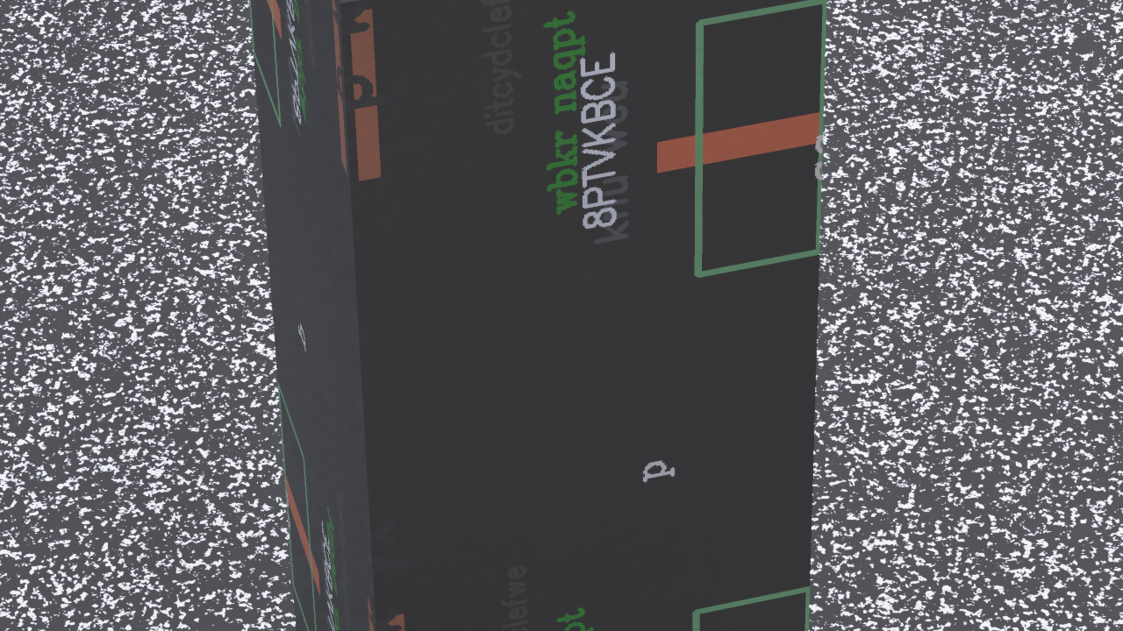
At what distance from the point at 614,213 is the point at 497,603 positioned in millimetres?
79

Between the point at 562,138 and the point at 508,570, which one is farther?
the point at 508,570

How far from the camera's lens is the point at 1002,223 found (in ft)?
3.049

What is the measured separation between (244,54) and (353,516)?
0.856ft

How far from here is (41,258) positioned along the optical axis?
92.6 cm

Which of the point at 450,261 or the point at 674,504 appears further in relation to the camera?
the point at 674,504

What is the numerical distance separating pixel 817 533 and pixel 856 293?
69 millimetres

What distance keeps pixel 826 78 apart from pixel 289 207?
0.252 m

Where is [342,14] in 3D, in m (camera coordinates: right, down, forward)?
(-0.031, -0.042, 0.649)

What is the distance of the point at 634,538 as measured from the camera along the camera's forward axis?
0.732 meters

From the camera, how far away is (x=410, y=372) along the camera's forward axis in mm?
696

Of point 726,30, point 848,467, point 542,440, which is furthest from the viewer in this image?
point 848,467

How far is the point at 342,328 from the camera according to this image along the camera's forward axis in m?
0.704

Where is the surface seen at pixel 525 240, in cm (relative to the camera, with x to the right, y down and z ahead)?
(-0.5, -1.1, 68.6)

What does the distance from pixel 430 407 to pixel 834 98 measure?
0.906 feet

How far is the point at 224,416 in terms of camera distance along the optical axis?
0.890 metres

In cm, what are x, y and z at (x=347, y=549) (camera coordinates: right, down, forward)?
(-3.4, 3.8, 74.4)

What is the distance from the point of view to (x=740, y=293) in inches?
27.72

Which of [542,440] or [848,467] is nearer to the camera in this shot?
[542,440]

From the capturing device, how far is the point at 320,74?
67.7 centimetres

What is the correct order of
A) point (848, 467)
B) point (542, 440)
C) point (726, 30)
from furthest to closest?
point (848, 467), point (542, 440), point (726, 30)

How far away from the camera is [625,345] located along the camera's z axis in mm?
705

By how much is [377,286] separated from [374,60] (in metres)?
0.042
